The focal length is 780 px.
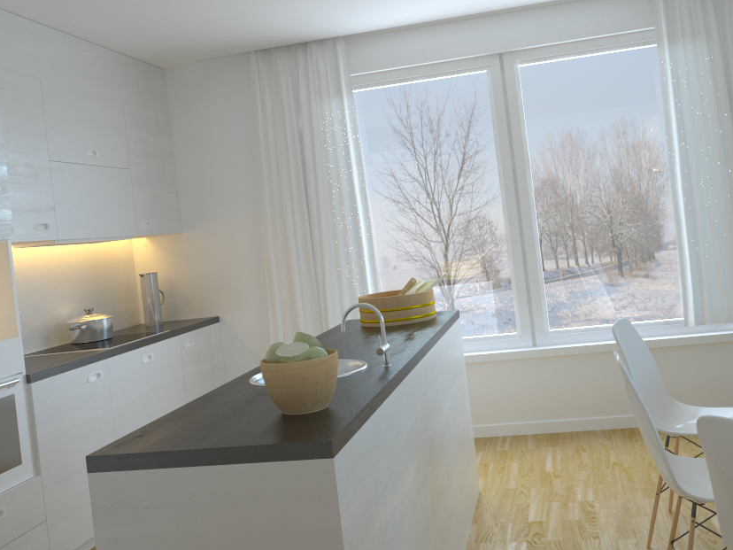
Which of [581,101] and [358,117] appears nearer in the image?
[581,101]

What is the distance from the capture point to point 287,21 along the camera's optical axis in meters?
4.60

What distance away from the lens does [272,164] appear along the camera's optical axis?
526 centimetres

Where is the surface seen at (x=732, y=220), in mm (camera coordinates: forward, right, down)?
(4563, 2178, -320)

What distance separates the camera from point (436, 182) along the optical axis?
17.0ft

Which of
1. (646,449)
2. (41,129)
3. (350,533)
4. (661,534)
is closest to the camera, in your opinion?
(350,533)

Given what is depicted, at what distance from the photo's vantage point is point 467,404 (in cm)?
402

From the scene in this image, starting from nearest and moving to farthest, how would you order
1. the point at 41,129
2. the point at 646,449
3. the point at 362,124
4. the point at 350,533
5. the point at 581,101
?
1. the point at 350,533
2. the point at 41,129
3. the point at 646,449
4. the point at 581,101
5. the point at 362,124

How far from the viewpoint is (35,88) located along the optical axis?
408 centimetres

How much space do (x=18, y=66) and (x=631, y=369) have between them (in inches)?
129

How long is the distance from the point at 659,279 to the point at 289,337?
96.0 inches

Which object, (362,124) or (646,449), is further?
(362,124)

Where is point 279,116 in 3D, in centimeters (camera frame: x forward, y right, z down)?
(523, -58, -106)

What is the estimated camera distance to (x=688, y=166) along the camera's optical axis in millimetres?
4681

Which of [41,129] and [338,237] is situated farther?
[338,237]

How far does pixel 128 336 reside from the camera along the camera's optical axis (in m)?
4.72

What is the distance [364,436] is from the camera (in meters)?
2.02

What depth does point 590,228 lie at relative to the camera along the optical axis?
16.3 ft

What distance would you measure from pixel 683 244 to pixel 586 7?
1.59 meters

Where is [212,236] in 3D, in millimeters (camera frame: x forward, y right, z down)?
(5472, -1068, -273)

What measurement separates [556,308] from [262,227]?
6.64 feet

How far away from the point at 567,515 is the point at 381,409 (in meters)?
1.83

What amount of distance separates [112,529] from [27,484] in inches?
72.9
